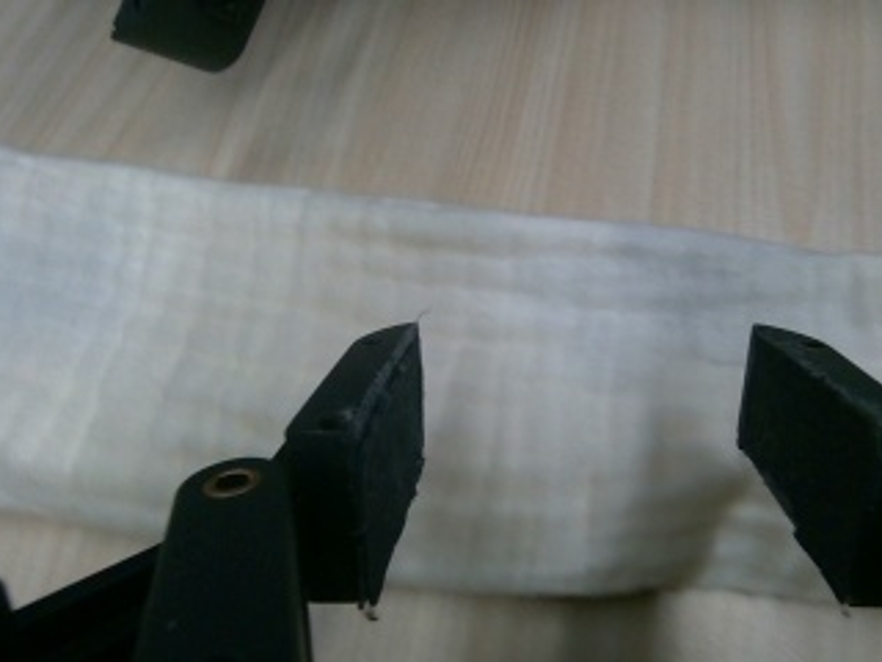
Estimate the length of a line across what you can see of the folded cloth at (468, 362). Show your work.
Physical span ≈ 8.9 cm
Edge pixels: (441, 586), (487, 214)
Apparent span = √((487 - 441)² + (586 - 214)²) = 375 px
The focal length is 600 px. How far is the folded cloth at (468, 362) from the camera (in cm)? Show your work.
Distance = focal length · physical span / apparent span = 600 · 8.9 / 375 = 14.2 cm
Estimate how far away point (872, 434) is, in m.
0.07
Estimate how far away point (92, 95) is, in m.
0.17
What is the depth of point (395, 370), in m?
0.08
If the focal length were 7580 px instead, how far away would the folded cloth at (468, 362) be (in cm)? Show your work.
Distance = focal length · physical span / apparent span = 7580 · 8.9 / 375 = 179.9 cm
